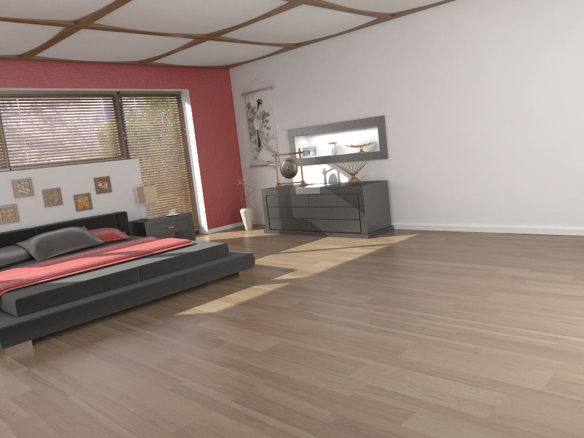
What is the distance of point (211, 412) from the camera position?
223 centimetres

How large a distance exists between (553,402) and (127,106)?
6.14 m

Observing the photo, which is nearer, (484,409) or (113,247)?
(484,409)

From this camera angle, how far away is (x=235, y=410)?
2.22 metres

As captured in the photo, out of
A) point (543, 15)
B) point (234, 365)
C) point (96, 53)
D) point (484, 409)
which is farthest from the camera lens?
point (96, 53)

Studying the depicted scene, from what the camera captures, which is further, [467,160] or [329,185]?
[329,185]

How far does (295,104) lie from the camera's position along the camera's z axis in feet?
22.7

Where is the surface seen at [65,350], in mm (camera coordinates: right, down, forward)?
(-1438, 836, 3216)

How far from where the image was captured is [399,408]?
2088 millimetres

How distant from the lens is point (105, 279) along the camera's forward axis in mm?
3857

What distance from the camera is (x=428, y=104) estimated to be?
5.58 metres

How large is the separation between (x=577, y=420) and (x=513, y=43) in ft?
13.1

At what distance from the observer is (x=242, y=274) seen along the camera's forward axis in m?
4.67

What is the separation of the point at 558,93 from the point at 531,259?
1676 millimetres

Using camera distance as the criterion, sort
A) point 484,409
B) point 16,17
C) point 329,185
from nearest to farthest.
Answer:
1. point 484,409
2. point 16,17
3. point 329,185

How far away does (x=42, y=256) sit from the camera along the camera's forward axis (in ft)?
16.1

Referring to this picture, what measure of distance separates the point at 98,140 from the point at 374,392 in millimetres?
5388

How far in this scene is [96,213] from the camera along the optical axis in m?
6.16

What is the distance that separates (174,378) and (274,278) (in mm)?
1897

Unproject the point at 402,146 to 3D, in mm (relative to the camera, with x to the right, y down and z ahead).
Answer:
(1292, -847, 5891)

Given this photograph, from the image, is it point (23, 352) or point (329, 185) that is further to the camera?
point (329, 185)

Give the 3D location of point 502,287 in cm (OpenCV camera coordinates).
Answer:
(146, 47, 350)

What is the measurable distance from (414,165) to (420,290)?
99.3 inches
